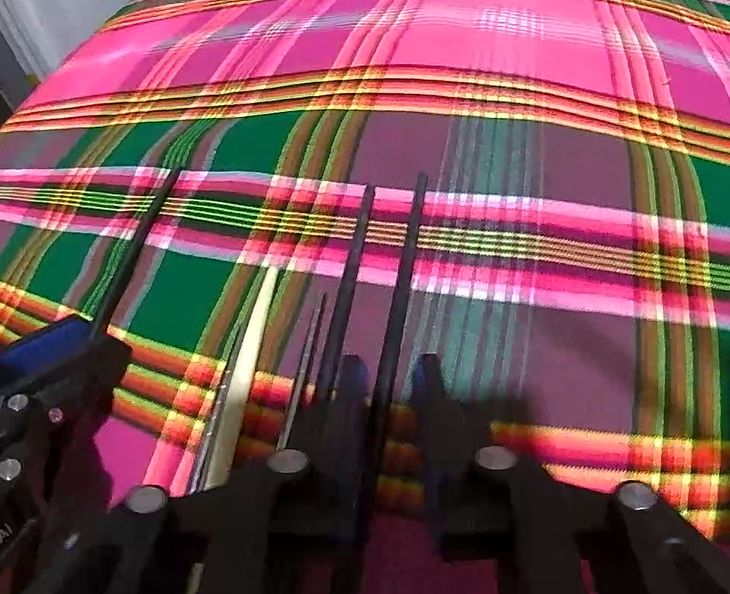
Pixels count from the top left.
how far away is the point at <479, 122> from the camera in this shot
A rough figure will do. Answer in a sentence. That's 17 cm.
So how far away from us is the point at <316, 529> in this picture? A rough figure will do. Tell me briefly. Approximately 7 cm.
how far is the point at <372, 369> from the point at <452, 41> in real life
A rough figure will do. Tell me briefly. Just about 16 cm.
